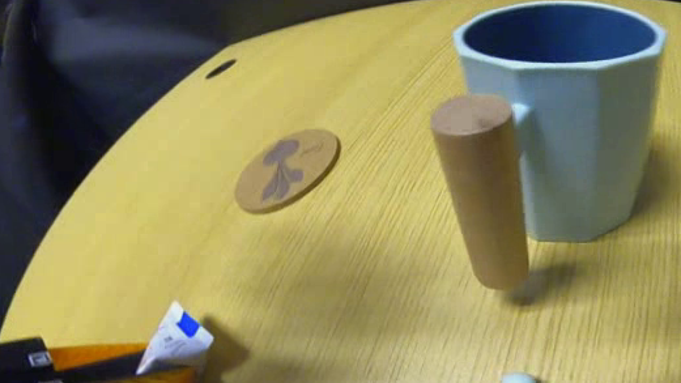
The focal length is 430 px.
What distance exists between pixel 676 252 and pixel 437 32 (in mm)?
353

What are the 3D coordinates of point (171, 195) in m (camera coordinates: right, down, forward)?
(-0.163, -0.007, 0.378)

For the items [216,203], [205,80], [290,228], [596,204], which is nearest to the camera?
[596,204]

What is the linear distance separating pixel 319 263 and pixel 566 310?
132 mm

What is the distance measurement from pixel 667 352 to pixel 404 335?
0.114m

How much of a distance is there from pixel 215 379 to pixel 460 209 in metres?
0.173

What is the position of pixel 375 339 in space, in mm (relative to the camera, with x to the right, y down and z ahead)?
(14, 74, 178)

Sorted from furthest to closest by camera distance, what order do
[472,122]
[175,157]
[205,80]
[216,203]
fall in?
[205,80] > [175,157] > [216,203] > [472,122]

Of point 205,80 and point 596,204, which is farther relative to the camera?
point 205,80

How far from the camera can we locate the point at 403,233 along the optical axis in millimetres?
217

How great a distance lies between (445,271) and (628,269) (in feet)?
0.279

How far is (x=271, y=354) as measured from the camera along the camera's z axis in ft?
0.656

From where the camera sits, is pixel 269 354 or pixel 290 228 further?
pixel 290 228

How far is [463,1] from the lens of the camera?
0.474 meters

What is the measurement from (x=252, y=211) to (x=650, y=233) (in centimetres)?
24.4

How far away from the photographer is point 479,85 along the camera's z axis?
0.451 feet

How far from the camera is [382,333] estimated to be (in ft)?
0.587

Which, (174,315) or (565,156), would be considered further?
(174,315)

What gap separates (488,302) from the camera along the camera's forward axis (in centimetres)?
16.6

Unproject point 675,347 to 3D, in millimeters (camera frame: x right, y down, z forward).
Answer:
(126, 64, 112)

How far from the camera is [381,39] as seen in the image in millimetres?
444

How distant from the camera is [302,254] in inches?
9.42

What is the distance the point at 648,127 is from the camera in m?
0.127
